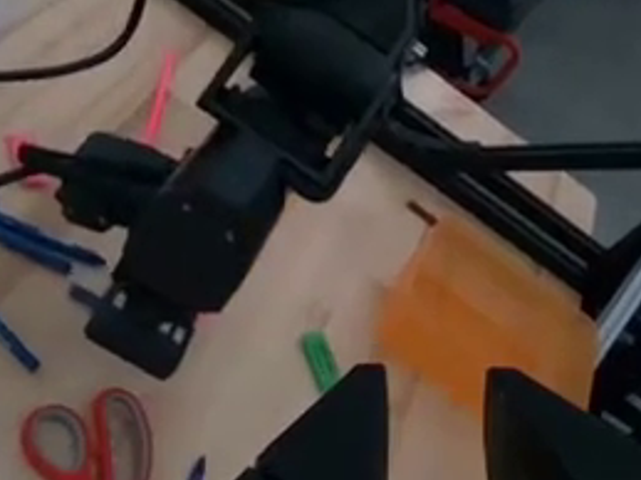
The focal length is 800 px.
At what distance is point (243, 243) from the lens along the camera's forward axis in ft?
1.275

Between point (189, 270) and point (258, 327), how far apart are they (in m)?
0.231

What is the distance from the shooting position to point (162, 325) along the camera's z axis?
0.460m

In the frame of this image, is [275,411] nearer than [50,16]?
Yes

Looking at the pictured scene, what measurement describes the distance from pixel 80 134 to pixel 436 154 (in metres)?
0.350

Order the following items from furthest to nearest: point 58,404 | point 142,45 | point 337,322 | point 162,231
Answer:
point 142,45 > point 337,322 > point 58,404 > point 162,231

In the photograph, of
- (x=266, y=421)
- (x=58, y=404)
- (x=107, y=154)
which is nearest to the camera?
(x=107, y=154)

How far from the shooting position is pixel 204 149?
0.416 m

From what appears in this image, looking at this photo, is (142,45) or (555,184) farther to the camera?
(555,184)

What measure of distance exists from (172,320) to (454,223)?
13.70 inches

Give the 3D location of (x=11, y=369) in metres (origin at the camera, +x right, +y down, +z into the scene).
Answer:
(-0.194, 0.082, 0.515)

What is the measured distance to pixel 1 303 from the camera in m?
0.537

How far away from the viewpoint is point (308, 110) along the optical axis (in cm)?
42.2

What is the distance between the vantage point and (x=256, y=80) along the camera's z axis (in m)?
0.425

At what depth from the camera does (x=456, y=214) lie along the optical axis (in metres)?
0.836

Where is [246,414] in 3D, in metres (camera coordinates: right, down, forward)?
(-0.053, 0.126, 0.578)

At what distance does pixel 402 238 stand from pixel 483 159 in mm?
119

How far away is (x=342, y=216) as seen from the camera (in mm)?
746

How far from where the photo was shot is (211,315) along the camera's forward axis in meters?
0.612

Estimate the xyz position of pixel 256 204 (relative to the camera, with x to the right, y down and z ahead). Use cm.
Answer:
(-3.0, -1.7, 38.5)

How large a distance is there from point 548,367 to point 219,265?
1.332 feet

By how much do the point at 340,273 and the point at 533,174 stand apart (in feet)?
1.148

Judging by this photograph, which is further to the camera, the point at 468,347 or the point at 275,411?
the point at 468,347
